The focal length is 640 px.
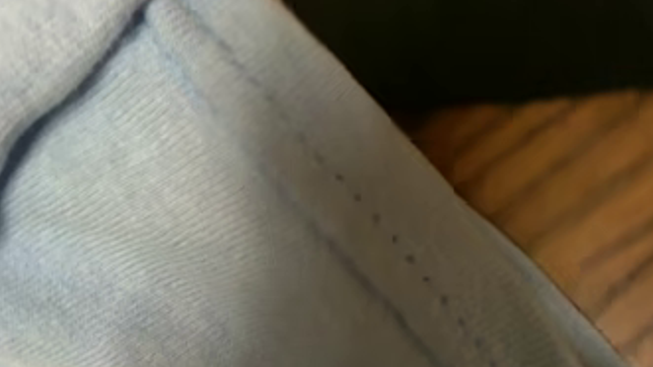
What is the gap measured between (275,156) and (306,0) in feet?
0.066

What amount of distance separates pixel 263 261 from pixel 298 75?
0.083 ft

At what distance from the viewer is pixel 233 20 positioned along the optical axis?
8.6 cm

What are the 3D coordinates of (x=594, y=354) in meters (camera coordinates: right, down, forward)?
(0.038, 0.024, 0.088)

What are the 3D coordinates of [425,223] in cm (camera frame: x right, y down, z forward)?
(1.3, 0.6, 8.5)

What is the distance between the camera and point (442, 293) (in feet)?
0.281

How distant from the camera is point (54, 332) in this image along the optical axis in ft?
0.302

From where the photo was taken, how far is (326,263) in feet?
0.283

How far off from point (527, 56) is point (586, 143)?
16 mm

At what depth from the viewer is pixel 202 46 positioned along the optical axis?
8.7 centimetres

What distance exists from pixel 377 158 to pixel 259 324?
28 mm

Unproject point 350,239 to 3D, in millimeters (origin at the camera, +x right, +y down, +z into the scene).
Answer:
(3, 8, 86)

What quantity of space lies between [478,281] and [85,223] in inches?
2.16

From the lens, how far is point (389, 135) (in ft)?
0.276

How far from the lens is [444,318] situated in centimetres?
8.6

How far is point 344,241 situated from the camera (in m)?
0.086

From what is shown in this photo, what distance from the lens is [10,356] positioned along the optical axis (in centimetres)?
9.5
